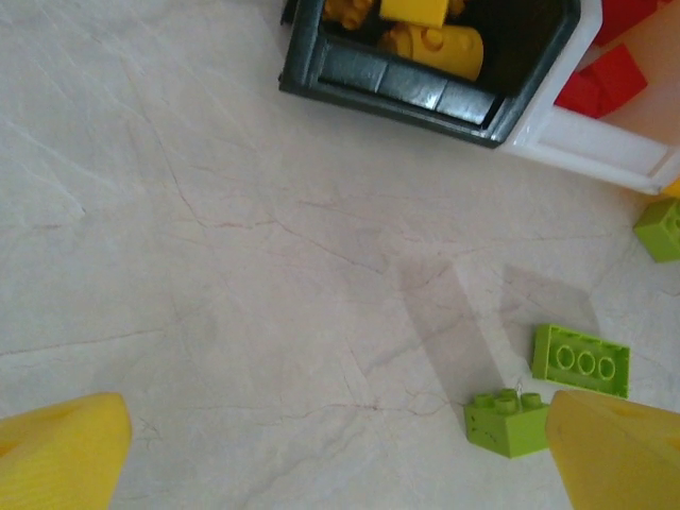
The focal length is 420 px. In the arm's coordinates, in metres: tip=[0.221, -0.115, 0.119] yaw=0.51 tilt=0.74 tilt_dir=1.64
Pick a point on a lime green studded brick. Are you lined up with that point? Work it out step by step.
Lime green studded brick: pixel (657, 228)
Going straight down, the gripper lands at: (252, 378)
Gap right in the picture ~ 0.259 m
Gap up in the picture ~ 0.088 m
Picture right, in the arm's axes = (cos(yaw), sin(yaw)) = (cos(0.51), sin(0.51)) = (0.873, 0.488)
Picture up, in the arm's axes = (-sin(yaw), cos(yaw)) = (-0.488, 0.873)
Move = gap right * picture right + gap up * picture up = 0.259 * (0.873, 0.488) + 0.088 * (-0.488, 0.873) = (0.183, 0.203) m
New position = tip + move = (0.221, -0.115) + (0.183, 0.203) = (0.404, 0.088) m
Length of the move = sqrt(0.183**2 + 0.203**2) = 0.273 m
Lined up (within 0.02 m)? 0.273 >= 0.02, so no
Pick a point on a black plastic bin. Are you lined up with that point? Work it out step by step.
Black plastic bin: pixel (334, 64)
Going straight down, the gripper lands at: (252, 378)
Gap right in the picture ~ 0.023 m
Gap up in the picture ~ 0.135 m
Picture right, in the arm's axes = (cos(yaw), sin(yaw)) = (cos(0.51), sin(0.51)) = (0.873, 0.488)
Picture up, in the arm's axes = (-sin(yaw), cos(yaw)) = (-0.488, 0.873)
Move = gap right * picture right + gap up * picture up = 0.023 * (0.873, 0.488) + 0.135 * (-0.488, 0.873) = (-0.046, 0.129) m
New position = tip + move = (0.221, -0.115) + (-0.046, 0.129) = (0.175, 0.014) m
Length of the move = sqrt((-0.046)**2 + 0.129**2) = 0.137 m
Lined up (within 0.02 m)? 0.137 >= 0.02, so no
